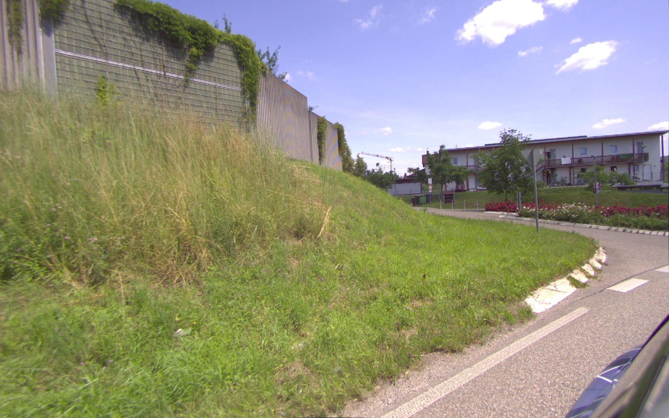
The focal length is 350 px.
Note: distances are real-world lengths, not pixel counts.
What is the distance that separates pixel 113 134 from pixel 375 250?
5.08 m

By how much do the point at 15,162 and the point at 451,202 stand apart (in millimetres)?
42381

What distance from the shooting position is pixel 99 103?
6.12m

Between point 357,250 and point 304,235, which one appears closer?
point 304,235

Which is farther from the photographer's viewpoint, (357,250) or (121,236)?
(357,250)

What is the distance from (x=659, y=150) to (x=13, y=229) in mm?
67007

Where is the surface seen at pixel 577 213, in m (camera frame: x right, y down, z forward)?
(14.55, 0.50, 20.37)

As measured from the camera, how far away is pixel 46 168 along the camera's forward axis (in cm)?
425

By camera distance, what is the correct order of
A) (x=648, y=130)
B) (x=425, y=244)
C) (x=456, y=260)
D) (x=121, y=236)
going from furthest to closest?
(x=648, y=130) → (x=425, y=244) → (x=456, y=260) → (x=121, y=236)

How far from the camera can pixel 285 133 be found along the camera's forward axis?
523 inches

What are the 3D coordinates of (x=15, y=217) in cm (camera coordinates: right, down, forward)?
(-320, 12, 352)

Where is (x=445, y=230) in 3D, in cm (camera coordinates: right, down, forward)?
(354, 75, 1057)

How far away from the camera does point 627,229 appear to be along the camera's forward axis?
57.5 ft

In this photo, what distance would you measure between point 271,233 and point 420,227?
215 inches

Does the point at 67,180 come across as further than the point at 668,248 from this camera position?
No

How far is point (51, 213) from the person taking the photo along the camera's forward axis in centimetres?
368

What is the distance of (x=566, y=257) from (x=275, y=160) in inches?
257

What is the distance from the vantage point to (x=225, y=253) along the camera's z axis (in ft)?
15.4

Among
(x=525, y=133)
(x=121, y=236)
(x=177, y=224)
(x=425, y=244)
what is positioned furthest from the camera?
(x=525, y=133)

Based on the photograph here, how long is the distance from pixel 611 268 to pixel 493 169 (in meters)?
29.1

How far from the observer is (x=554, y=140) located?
166 ft

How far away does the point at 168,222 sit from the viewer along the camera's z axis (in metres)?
4.35

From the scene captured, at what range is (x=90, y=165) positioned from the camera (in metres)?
4.29
